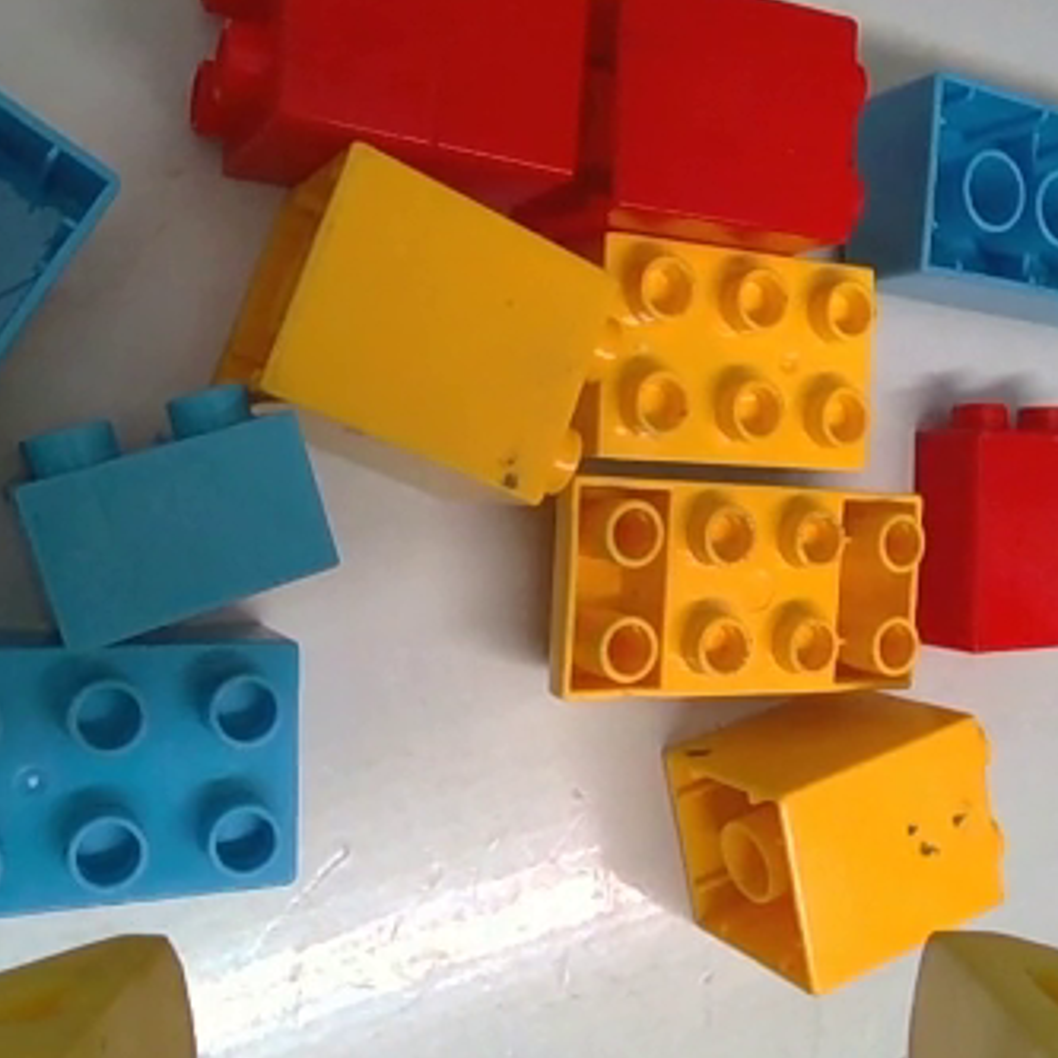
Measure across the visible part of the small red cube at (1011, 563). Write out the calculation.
Real span ≈ 3.9 cm
Edges: (1011, 420), (1011, 649)
Apparent span = 649 − 420 = 229 px
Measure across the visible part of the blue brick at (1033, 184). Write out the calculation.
Real span ≈ 3.4 cm
Edges: (1009, 313), (1049, 107)
Apparent span = √((1049 − 1009)² + (313 − 107)²) = 210 px
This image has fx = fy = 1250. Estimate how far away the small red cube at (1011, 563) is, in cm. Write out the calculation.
Depth = focal length × real span ÷ apparent span = 1250 × 3.9 ÷ 229 = 21.3 cm
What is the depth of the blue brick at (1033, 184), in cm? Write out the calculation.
Depth = focal length × real span ÷ apparent span = 1250 × 3.4 ÷ 210 = 20.2 cm
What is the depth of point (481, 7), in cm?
15.1
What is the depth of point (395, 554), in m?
0.183
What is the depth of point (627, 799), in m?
0.202
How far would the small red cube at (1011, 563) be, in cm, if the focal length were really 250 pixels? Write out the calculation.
Depth = focal length × real span ÷ apparent span = 250 × 3.9 ÷ 229 = 4.3 cm
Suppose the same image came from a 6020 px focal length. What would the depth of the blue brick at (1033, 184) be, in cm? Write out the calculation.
Depth = focal length × real span ÷ apparent span = 6020 × 3.4 ÷ 210 = 97.5 cm
